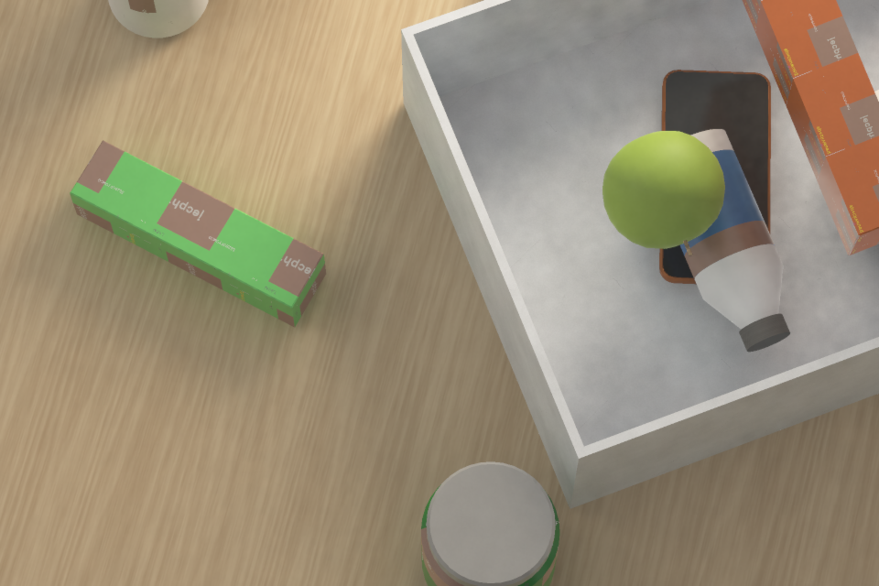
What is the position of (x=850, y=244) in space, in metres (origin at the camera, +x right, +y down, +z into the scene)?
(0.256, -0.030, 1.799)

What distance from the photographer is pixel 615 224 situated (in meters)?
1.801

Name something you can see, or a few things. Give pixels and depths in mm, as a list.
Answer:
- jar (490,529): 1740 mm
- bottle (739,256): 1827 mm

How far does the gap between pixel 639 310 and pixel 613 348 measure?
0.101 ft

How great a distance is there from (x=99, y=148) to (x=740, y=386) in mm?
443

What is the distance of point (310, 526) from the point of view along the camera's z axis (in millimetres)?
1839

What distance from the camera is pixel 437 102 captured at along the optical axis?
1803 millimetres

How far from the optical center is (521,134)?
1.922 meters

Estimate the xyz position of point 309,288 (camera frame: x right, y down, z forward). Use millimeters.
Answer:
(-84, -3, 1864)

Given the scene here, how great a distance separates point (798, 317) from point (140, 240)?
0.432 meters

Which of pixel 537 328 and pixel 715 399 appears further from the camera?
pixel 537 328

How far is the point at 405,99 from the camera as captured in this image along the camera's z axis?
1918mm

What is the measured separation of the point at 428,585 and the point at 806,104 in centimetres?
38.1

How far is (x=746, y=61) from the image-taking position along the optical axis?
193.9cm

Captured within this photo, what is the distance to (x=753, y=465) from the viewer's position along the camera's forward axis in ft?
6.076

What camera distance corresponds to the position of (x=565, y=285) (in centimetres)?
188.8
